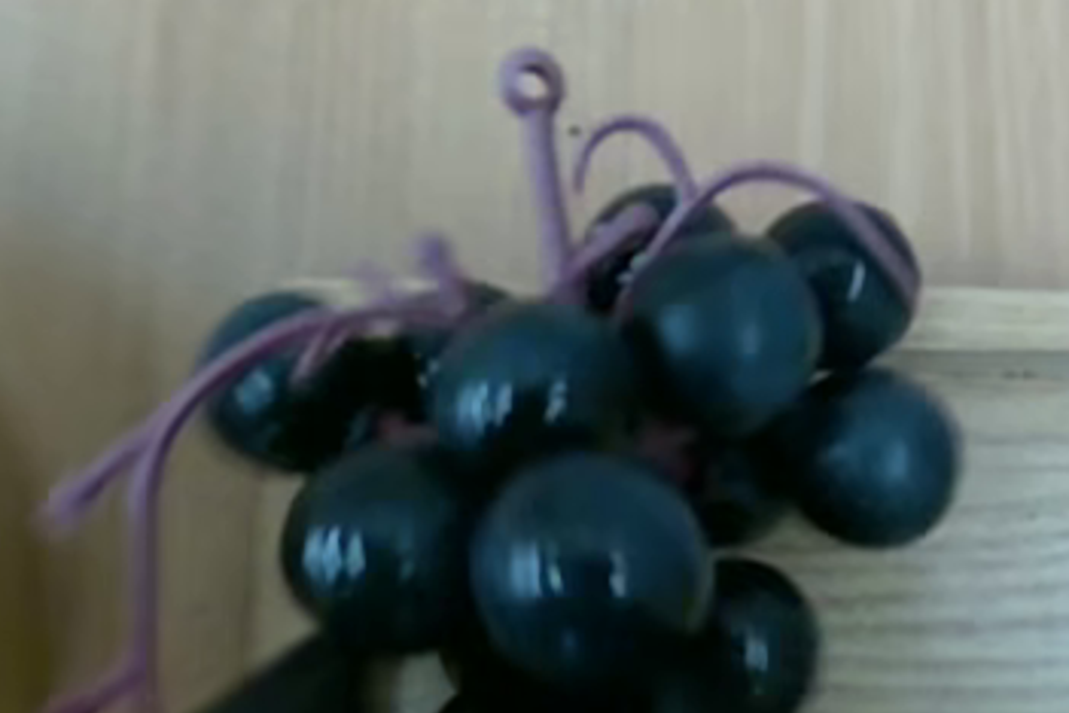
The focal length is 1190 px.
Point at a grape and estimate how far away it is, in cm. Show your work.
Location: (571, 431)
Opposite edges: (425, 400), (628, 358)
Apparent span = √((628 − 425)² + (400 − 358)²) = 207 px
True span ≈ 2.0 cm
Distance from the camera = focal length × true span / apparent span = 1190 × 2.0 / 207 = 11.5 cm
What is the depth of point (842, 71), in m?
0.19
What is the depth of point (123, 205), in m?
0.19
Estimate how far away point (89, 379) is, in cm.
18.3
